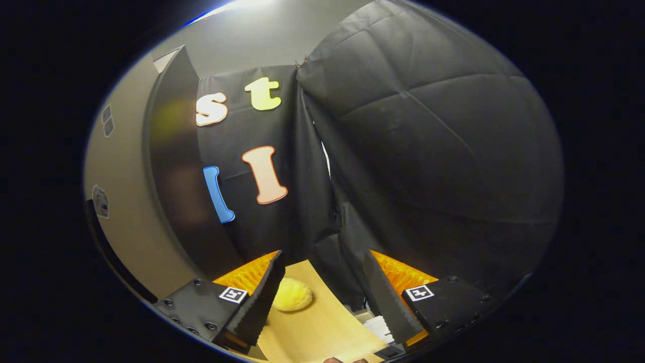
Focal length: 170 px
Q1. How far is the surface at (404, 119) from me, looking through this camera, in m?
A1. 0.369 metres from the camera.

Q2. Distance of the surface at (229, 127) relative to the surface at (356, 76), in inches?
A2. About 25.3 inches apart.

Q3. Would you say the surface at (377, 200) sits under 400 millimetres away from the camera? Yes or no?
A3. no

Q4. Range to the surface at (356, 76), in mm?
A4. It's about 445 millimetres away.

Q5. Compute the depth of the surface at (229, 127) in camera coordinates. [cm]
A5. Somewhere near 67.0 centimetres.

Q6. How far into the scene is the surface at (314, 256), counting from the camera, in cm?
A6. I'd say 88.4 centimetres.

